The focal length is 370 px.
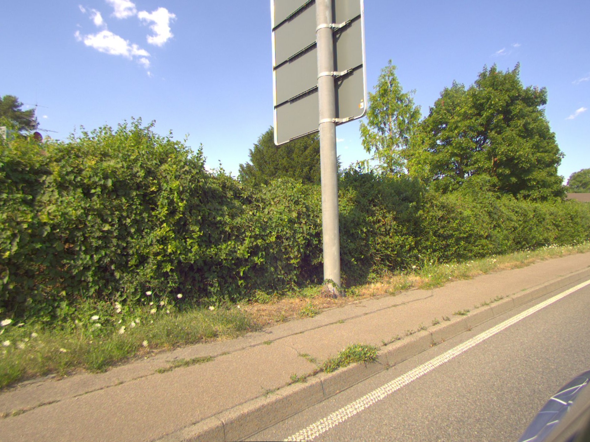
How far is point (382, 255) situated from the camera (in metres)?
8.51

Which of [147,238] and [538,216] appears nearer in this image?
[147,238]

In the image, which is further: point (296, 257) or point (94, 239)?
point (296, 257)

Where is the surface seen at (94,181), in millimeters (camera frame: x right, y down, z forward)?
(-2519, -477, 4426)

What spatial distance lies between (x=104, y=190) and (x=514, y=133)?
70.9 ft

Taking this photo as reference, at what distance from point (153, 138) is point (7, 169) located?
78.0 inches

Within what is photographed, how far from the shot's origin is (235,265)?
581 centimetres

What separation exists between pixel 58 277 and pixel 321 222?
4448 millimetres

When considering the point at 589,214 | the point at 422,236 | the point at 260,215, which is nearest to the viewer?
the point at 260,215

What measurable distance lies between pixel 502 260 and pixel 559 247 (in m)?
7.73

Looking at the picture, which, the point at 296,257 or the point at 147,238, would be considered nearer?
the point at 147,238

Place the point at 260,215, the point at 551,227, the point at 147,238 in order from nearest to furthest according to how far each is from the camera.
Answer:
the point at 147,238 < the point at 260,215 < the point at 551,227

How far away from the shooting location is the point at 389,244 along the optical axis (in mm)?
8385

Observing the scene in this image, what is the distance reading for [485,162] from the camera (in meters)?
22.0

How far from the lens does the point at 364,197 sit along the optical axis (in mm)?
8226

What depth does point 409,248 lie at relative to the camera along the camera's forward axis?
9460 millimetres

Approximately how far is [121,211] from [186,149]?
194 cm

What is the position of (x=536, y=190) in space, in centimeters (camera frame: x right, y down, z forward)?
(1322, -165, 2118)

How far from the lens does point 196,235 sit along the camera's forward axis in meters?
5.16

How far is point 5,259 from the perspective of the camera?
3.78m

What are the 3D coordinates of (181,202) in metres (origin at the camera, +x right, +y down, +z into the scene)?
(-1.64, -0.25, 5.17)

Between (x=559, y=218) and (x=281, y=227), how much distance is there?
59.4 ft

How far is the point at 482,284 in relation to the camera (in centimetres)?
782
